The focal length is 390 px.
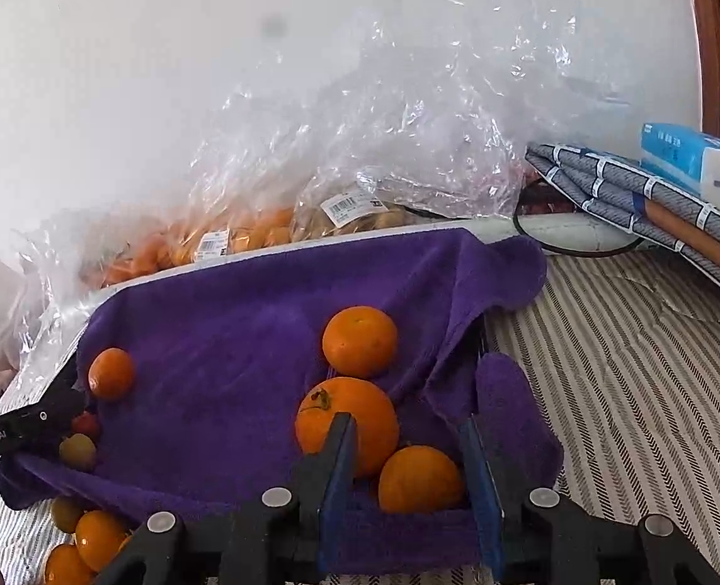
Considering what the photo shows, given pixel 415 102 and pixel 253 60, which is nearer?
pixel 415 102

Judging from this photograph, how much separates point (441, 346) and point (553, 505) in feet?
0.448

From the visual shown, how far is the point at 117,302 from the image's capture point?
1.065ft

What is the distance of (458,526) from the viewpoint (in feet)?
0.326

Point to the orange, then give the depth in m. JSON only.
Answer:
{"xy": [419, 480], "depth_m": 0.121}

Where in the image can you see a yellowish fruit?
(77, 451)

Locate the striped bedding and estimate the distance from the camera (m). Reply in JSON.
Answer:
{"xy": [686, 432], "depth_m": 0.124}

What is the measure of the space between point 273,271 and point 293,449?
0.158 metres

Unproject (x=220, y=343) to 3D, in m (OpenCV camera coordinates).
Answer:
(-0.103, 0.035, 0.270)

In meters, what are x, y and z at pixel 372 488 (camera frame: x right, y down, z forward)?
(0.003, 0.079, 0.144)

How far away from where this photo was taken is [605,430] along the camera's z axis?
0.143 metres

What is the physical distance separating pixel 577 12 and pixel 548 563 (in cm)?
50.0

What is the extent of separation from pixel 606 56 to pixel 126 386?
0.581m

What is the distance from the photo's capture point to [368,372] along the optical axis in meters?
0.196

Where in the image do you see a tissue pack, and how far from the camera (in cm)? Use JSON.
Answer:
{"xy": [712, 171], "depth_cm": 19.2}

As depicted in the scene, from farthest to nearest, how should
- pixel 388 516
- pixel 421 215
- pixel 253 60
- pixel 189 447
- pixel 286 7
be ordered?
1. pixel 253 60
2. pixel 286 7
3. pixel 421 215
4. pixel 189 447
5. pixel 388 516

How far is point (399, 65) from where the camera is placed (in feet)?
1.029

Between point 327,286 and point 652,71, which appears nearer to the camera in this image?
point 327,286

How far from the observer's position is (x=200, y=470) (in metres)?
0.179

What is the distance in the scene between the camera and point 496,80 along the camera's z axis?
0.747 feet

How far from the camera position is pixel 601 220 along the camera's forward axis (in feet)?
0.819
